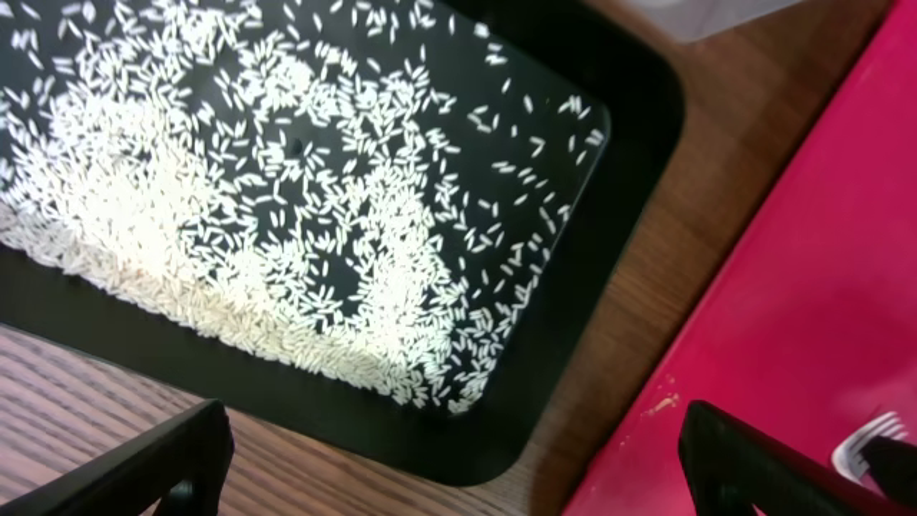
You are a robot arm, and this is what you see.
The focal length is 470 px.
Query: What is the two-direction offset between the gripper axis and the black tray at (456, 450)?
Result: left by 1 millimetre / down by 91 millimetres
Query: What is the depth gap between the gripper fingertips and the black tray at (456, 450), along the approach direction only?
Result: 74 millimetres
